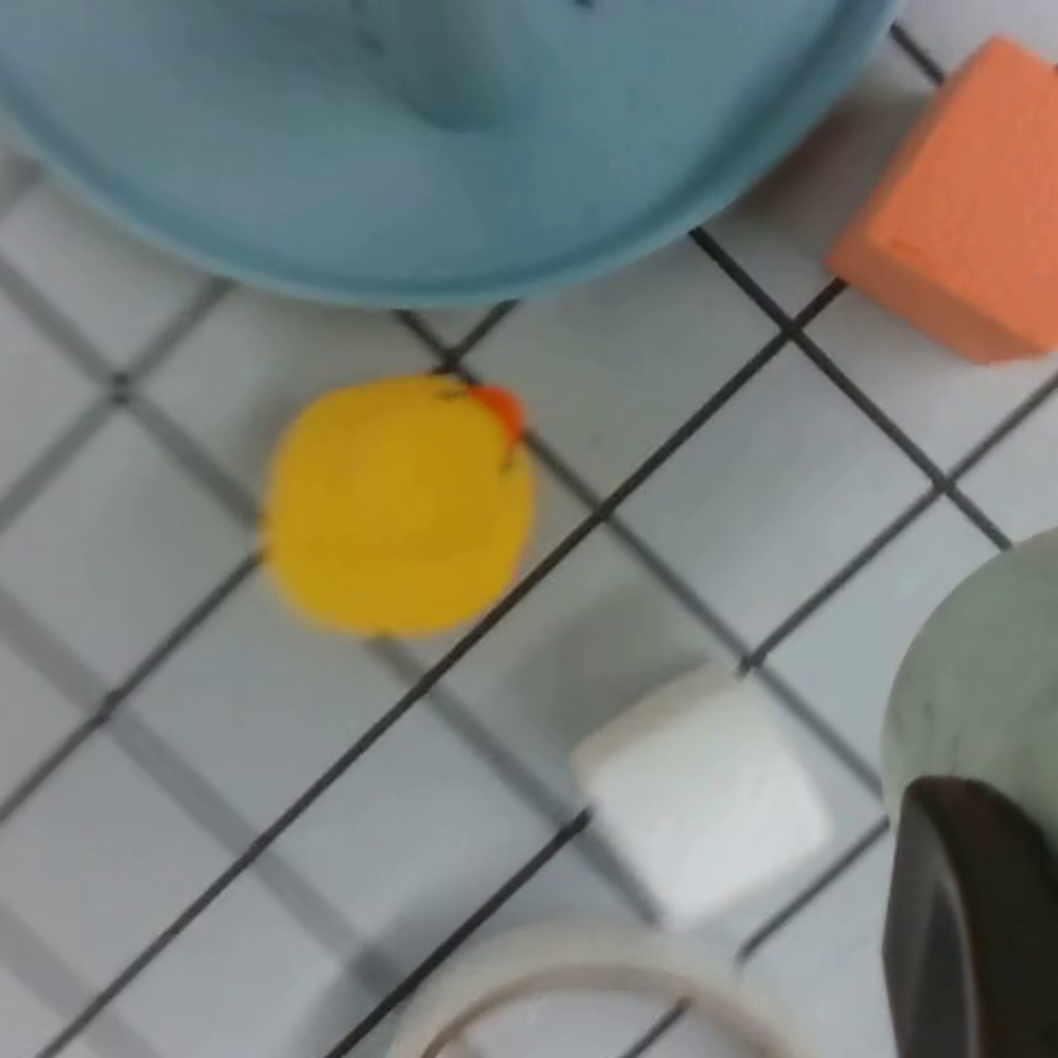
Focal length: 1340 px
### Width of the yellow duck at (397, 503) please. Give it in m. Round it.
0.05 m

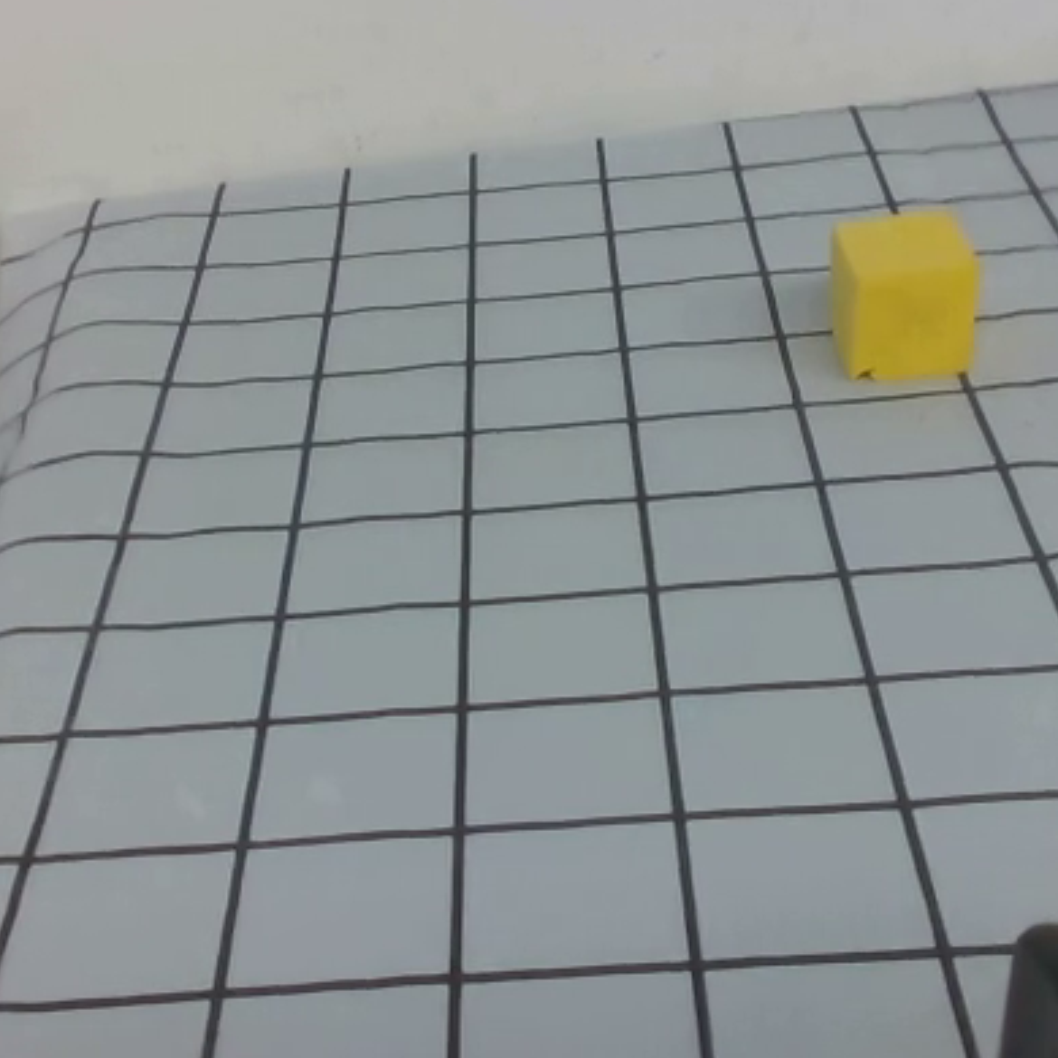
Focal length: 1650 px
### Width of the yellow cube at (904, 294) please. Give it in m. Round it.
0.04 m

